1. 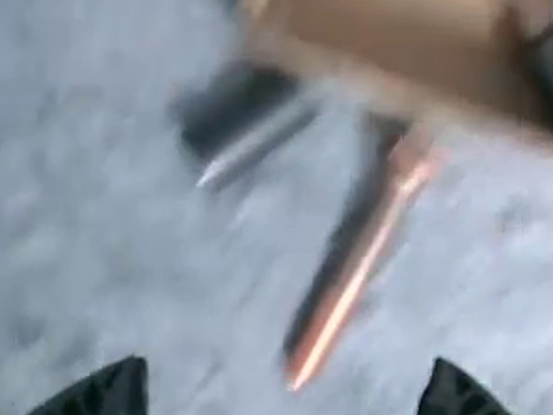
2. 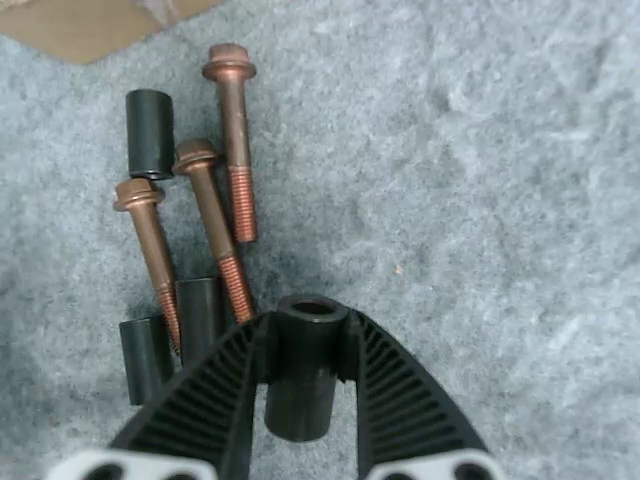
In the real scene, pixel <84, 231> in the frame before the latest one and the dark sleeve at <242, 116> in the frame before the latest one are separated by 5.4 centimetres, point to point.
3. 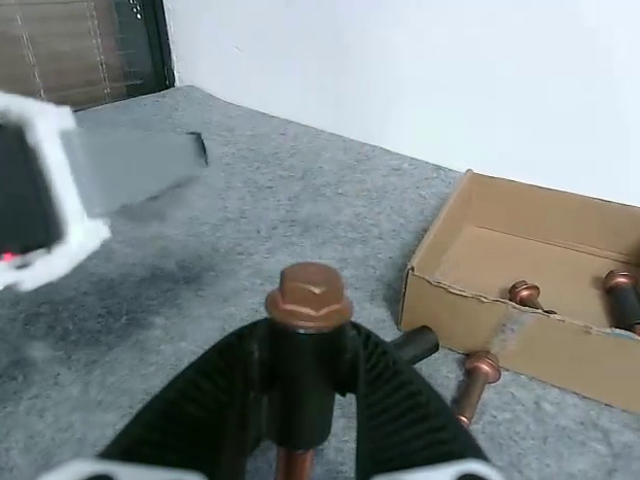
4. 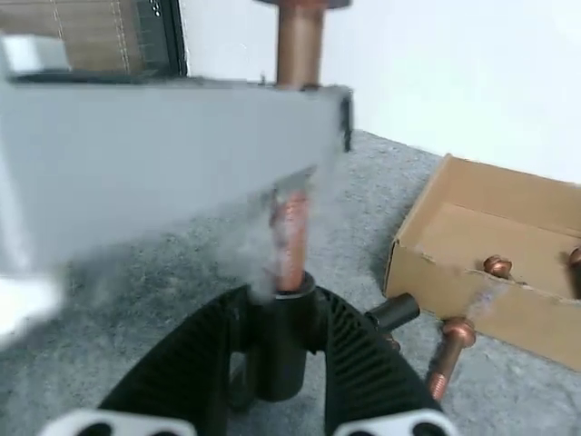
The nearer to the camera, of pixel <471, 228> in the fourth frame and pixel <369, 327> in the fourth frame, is pixel <369, 327> in the fourth frame.
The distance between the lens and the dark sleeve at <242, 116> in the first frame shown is 20.8 centimetres.
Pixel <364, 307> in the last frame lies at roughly 28.5 centimetres from the camera.
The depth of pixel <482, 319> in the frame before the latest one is 25.6 centimetres.
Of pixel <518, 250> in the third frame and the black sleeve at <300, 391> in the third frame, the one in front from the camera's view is the black sleeve at <300, 391> in the third frame.
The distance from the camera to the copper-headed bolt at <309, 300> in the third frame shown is 11.0 centimetres.
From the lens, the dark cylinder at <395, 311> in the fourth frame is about 26.5 centimetres away.
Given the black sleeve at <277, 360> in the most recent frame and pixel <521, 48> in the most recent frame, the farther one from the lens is pixel <521, 48> in the most recent frame.
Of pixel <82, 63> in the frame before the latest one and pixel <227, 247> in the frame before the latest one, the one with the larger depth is pixel <82, 63> in the frame before the latest one.
